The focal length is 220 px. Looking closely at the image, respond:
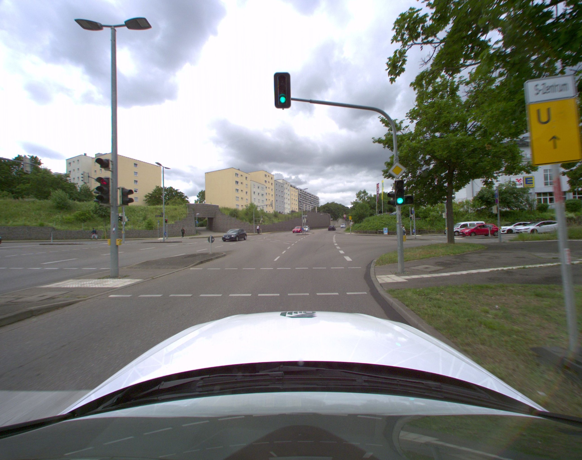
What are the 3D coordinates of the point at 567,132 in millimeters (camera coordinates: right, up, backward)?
(2670, 926, -2132)

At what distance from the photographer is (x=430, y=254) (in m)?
9.83

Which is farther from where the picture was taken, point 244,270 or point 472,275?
point 244,270

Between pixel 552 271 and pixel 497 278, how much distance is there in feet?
5.31

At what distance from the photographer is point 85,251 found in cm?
1482

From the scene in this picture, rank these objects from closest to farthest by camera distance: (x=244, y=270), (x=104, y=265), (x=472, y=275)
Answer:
1. (x=472, y=275)
2. (x=244, y=270)
3. (x=104, y=265)

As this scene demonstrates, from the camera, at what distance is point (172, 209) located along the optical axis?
145ft

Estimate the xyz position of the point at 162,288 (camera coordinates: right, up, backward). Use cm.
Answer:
(-348, -154, -572)

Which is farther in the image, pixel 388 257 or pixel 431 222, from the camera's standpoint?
pixel 431 222

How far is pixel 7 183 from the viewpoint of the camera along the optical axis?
154ft

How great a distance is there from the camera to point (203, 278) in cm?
701

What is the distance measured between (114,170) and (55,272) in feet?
14.4

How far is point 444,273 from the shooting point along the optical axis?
662 centimetres

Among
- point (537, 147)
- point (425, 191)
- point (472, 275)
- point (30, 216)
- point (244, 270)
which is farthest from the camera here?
point (30, 216)

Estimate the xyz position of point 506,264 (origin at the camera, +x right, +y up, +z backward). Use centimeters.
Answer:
(694, -114, -715)

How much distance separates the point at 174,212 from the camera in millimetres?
42762

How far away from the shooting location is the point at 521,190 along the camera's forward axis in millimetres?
32176

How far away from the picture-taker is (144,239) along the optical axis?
30.2 m

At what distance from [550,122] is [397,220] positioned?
38800mm

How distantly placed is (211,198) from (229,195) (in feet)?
26.0

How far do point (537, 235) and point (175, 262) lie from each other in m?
23.9

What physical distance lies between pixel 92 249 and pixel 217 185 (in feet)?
200
